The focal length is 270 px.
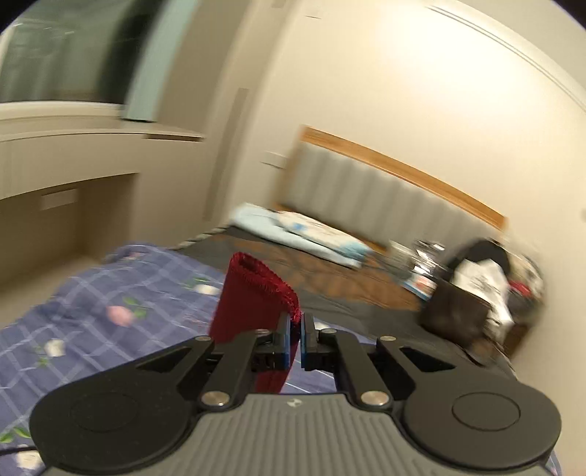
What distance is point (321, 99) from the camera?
5.542 ft

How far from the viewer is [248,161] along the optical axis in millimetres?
1979

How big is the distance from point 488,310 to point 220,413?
3.803 ft

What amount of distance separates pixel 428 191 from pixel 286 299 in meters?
1.657

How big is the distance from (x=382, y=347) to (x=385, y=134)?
1.861 metres

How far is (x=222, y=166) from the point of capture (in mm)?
1826

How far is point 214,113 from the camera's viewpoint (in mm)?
1417

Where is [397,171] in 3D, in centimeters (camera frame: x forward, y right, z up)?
(155.2, 63.4, 51.5)

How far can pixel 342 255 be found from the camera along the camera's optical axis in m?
1.239

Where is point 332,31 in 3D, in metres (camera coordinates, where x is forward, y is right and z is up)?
(1.502, 0.278, 1.654)

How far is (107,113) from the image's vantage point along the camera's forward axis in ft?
4.020

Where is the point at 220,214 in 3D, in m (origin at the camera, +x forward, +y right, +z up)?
(2.133, -0.607, 0.325)

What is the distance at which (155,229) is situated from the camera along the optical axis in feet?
4.591

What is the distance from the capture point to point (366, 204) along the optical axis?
1600 mm

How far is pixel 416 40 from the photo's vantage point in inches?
54.23

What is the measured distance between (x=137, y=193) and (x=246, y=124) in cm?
105.3

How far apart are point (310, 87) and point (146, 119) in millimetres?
1155

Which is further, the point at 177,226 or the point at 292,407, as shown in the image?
the point at 177,226

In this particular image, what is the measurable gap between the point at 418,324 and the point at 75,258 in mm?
1915

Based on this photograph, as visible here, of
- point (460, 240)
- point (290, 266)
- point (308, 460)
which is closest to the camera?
point (308, 460)

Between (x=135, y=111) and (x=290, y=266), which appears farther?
(x=135, y=111)

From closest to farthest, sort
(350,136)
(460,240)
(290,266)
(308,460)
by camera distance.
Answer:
(308,460) < (290,266) < (460,240) < (350,136)

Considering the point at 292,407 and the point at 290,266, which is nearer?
the point at 292,407
